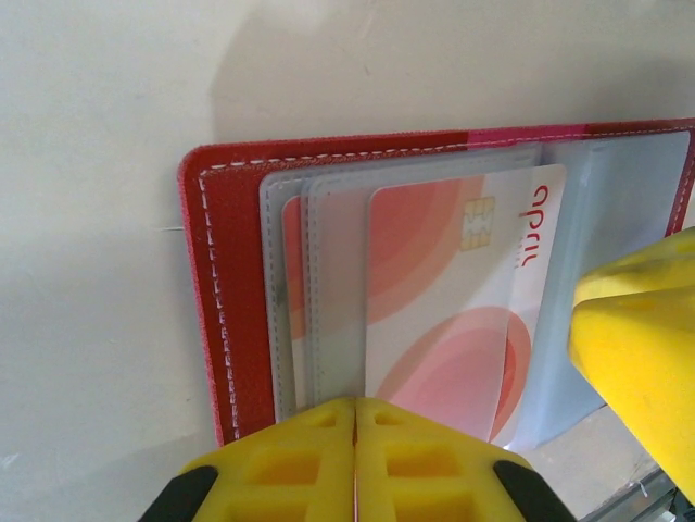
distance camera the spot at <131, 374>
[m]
roughly 0.075 metres
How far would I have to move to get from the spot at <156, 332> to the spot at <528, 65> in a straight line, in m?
roughly 0.097 metres
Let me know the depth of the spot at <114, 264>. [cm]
roughly 6.8 centimetres
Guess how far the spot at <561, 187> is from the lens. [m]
roughly 0.106 metres
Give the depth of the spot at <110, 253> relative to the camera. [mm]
roughly 67 millimetres
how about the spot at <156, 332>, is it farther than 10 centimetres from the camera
no
